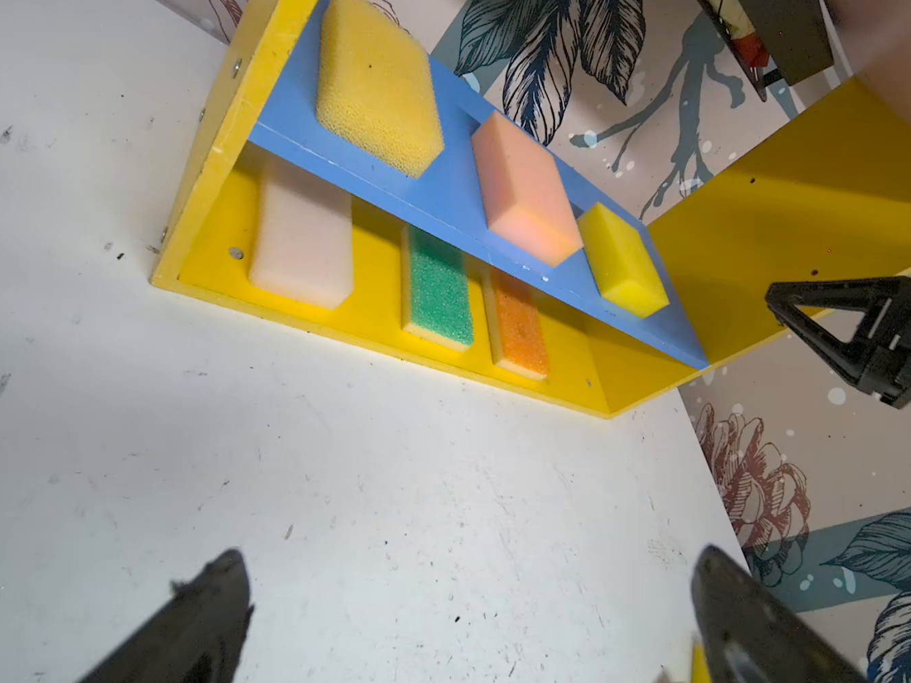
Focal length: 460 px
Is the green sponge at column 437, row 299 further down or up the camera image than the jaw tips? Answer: up
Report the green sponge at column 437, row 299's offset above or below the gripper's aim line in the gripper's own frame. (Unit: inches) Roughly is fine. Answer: 4 in down
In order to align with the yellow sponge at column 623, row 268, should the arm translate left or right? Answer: right
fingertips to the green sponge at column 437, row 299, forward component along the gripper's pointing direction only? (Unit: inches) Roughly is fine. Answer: 13 in
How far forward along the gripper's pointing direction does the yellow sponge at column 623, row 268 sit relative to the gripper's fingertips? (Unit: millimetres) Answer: 295 mm
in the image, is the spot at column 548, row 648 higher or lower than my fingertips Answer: lower
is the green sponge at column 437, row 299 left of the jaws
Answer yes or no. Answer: yes
